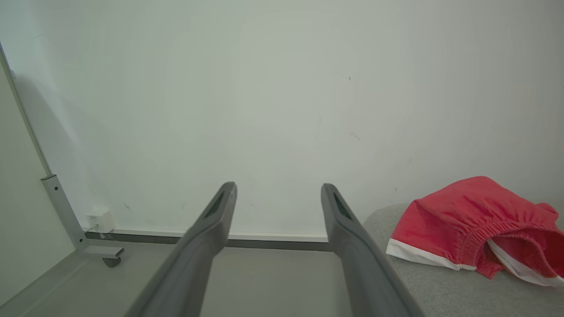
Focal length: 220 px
(1) the clothing @ (467,223) vs the point at (390,251), which is further away
Solution: The point at (390,251).
(2) Find the distance between the point at (435,154) and the camera.
Solution: ~62.0 centimeters.
(3) So which is further, the light grey seat @ (441,286) or the point at (291,286)?
Solution: The point at (291,286).
(4) What's the camera depth reading for the point at (76,187)?
Solution: ~90.1 centimeters.
